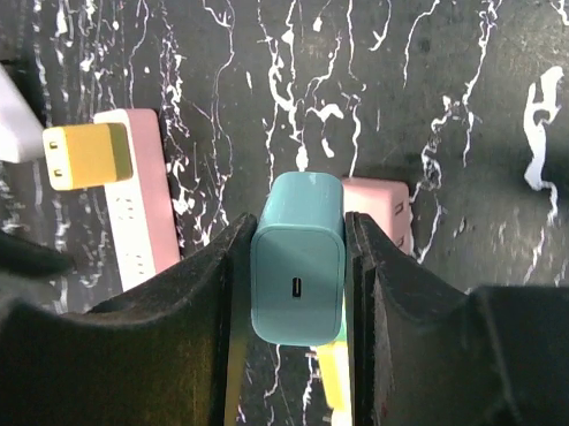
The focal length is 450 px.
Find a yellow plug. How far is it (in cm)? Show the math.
Position in the image: (86, 154)
Endpoints: (83, 124), (91, 186)
Span in pixels = √((91 - 83)² + (186 - 124)²) = 63 px
True span ≈ 4.0 cm
Depth = focal length · true span / span in pixels = 450 · 4.0 / 63 = 28.6 cm
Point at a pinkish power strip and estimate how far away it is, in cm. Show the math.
Position in the image: (139, 206)
Endpoints: (107, 202), (169, 192)
Span in pixels = √((169 - 107)² + (202 - 192)²) = 63 px
True span ≈ 4.7 cm
Depth = focal length · true span / span in pixels = 450 · 4.7 / 63 = 33.6 cm
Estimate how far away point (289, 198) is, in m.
0.141
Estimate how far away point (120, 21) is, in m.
0.343
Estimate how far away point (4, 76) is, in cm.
42.4
